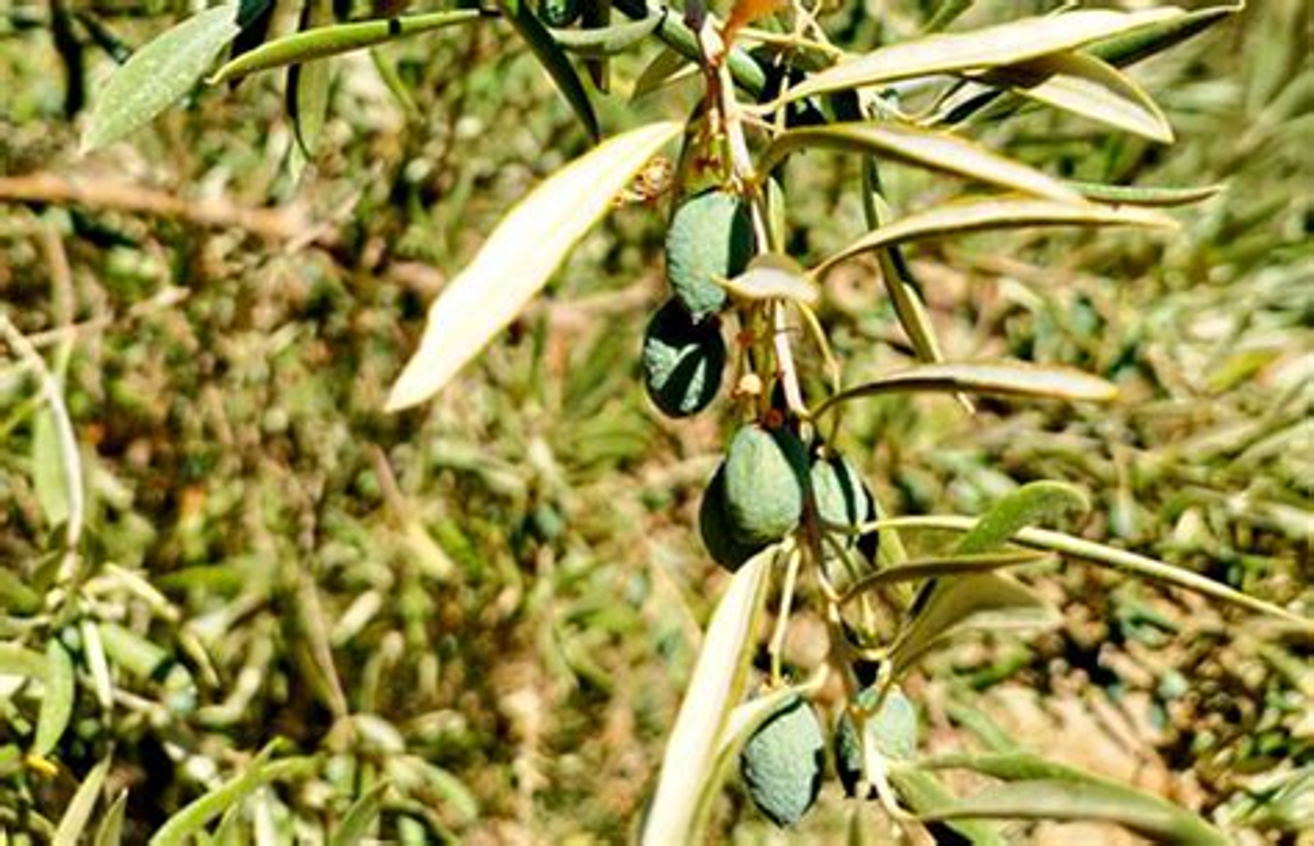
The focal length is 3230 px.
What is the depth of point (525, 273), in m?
0.46
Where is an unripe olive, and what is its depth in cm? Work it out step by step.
Position in the image: (785, 764)
Opposite edges: (774, 822), (796, 700)
Span in pixels = sqrt((796 - 774)^2 + (822 - 700)^2) = 124 px
Actual span: about 1.9 cm
Distance = focal length * actual span / span in pixels = 3230 * 1.9 / 124 = 49.5 cm
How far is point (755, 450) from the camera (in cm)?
49.5
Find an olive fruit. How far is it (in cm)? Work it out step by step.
Position in the image: (708, 248)
Opposite edges: (694, 317), (722, 192)
Span in pixels = sqrt((722 - 694)^2 + (317 - 192)^2) = 128 px
Actual span: about 2.0 cm
Distance = focal length * actual span / span in pixels = 3230 * 2.0 / 128 = 50.5 cm
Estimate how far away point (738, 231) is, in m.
0.50
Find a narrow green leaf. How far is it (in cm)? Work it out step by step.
Position in the image: (993, 223)
Opposite edges: (816, 270), (1168, 217)
Span in pixels = sqrt((1168 - 816)^2 + (270 - 217)^2) = 356 px
Actual span: about 5.2 cm
Distance = focal length * actual span / span in pixels = 3230 * 5.2 / 356 = 47.2 cm
